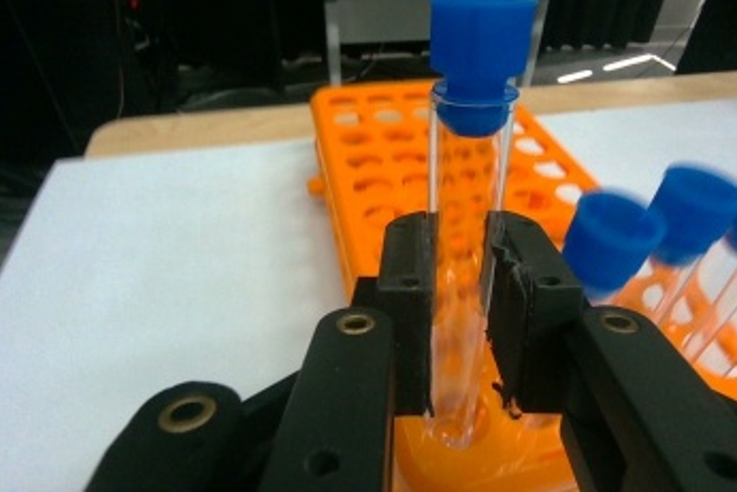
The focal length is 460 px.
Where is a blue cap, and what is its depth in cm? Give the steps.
Pixel: (616, 228)
Endpoints: (568, 228), (642, 262)
Apparent span = sqrt((642 - 568)**2 + (262 - 228)**2) = 81 px
True span ~ 1.4 cm
Distance from the camera = focal length * true span / apparent span = 460 * 1.4 / 81 = 8.0 cm
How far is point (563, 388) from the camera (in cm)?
7.9
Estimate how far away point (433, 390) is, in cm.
9.7
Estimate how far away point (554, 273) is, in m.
0.076
